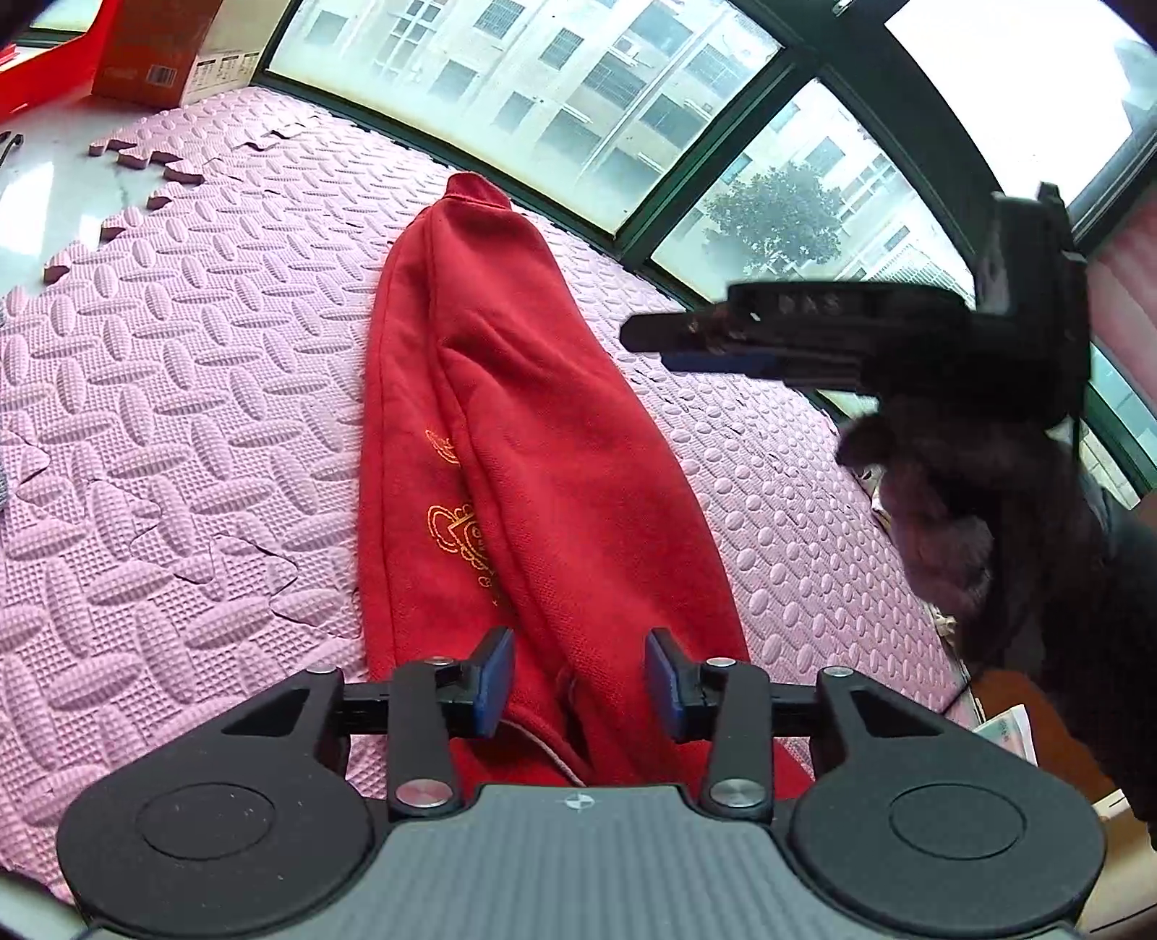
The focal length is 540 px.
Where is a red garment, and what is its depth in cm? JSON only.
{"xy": [524, 494], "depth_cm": 20.2}
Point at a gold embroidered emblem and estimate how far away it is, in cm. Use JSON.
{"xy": [443, 448], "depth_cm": 22.8}
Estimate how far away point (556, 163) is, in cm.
59.7
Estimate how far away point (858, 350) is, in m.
0.16
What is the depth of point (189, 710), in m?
0.12
